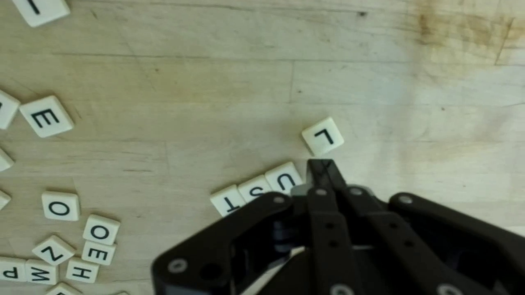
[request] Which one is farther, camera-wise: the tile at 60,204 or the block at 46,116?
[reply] tile
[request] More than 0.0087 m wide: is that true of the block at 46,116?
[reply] yep
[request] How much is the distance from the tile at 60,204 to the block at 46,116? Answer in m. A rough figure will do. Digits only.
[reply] 0.06
